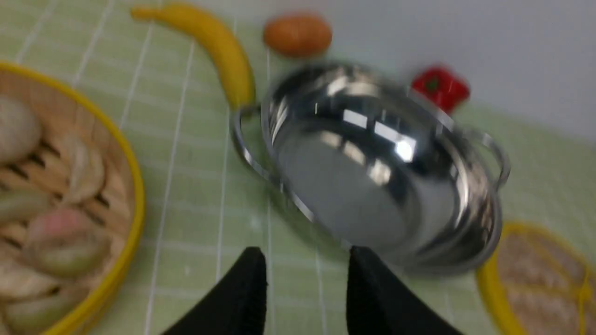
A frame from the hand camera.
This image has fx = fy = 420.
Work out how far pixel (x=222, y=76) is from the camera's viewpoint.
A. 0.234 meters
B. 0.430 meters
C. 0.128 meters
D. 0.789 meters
B
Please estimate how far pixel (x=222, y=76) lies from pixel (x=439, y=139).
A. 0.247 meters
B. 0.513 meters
A
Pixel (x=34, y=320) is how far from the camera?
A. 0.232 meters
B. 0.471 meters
A
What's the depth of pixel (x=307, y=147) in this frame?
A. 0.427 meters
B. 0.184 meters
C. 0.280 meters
A
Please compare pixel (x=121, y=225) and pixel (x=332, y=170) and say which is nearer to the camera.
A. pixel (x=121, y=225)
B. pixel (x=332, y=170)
A
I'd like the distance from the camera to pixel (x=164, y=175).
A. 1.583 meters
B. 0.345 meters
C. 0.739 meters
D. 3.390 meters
B
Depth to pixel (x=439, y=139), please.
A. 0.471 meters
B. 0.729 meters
A
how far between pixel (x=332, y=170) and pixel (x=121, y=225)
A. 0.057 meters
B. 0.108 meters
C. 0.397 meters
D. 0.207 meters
D
